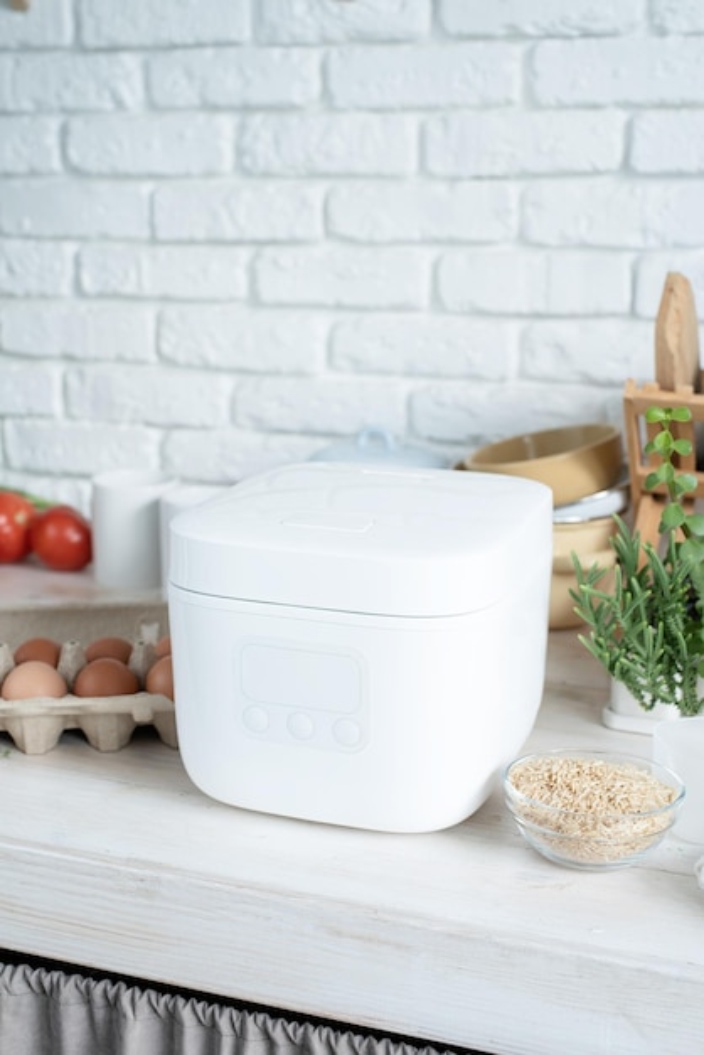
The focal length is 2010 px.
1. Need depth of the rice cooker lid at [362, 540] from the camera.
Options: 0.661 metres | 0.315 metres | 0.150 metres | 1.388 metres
1.388 metres
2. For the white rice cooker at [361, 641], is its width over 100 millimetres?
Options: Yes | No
Yes
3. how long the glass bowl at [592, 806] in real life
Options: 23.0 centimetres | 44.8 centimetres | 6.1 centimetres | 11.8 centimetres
11.8 centimetres
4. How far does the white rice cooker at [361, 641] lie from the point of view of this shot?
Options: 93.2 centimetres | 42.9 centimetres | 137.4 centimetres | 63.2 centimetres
137.4 centimetres
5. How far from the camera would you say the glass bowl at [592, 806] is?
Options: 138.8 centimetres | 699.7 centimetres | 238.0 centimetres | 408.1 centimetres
138.8 centimetres
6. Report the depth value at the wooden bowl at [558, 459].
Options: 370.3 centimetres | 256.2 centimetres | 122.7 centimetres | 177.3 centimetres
177.3 centimetres
